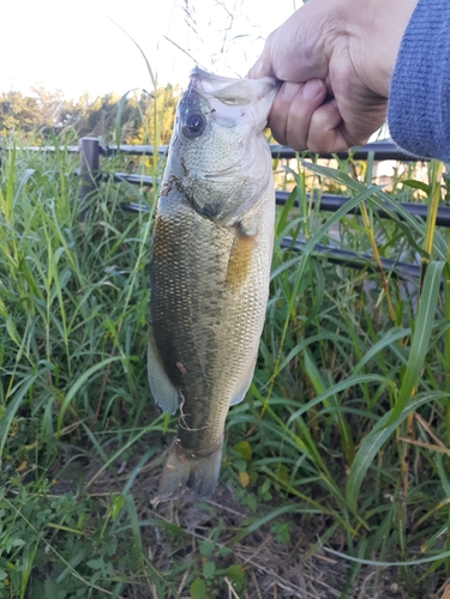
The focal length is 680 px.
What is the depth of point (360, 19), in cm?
58.3
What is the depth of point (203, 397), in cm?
63.2
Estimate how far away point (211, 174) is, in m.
0.604
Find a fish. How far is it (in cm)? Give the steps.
Pixel: (209, 268)
Endpoints: (187, 491), (227, 78)
Span in pixels = √((227 - 187)² + (491 - 78)²) = 415 px
Real span ≈ 37.0 cm
Depth = focal length · real span / span in pixels = 680 · 37.0 / 415 = 60.6 cm
